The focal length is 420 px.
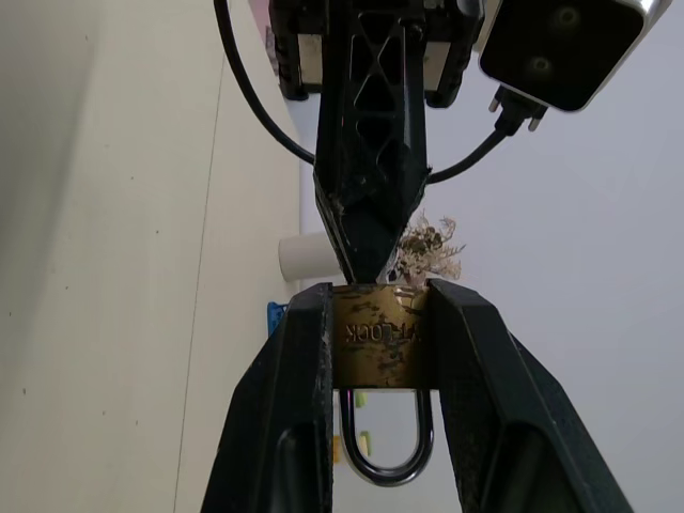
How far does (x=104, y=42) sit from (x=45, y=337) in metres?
0.210

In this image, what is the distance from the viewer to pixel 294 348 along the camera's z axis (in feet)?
0.234

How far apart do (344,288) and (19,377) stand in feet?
0.637

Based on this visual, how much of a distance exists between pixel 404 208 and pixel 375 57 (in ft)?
0.126

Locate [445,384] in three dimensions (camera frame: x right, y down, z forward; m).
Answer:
(0.022, 0.026, 0.085)

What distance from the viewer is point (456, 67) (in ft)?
0.433

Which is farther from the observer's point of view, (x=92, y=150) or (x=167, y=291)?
(x=167, y=291)

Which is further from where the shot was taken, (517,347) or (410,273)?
(410,273)

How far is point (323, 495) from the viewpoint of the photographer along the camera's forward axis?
6.5cm

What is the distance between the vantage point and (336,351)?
0.092 m

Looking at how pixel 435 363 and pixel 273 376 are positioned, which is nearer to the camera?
pixel 273 376

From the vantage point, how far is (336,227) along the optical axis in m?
0.103

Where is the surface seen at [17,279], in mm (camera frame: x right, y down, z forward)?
(-160, 12, 208)

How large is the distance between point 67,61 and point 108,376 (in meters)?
0.200

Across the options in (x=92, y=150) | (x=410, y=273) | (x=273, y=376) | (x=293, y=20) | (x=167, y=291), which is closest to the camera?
(x=273, y=376)

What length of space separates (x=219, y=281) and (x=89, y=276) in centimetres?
17.0

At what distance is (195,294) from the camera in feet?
1.238

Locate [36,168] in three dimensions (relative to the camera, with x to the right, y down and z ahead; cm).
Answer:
(-16.6, -4.9, 22.9)

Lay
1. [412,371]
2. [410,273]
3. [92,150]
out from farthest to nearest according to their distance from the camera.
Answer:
[410,273] > [92,150] > [412,371]

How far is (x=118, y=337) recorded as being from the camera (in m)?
0.273

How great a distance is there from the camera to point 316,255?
1.906ft

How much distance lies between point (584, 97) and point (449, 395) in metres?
0.110

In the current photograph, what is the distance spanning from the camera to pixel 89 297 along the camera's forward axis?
254 mm
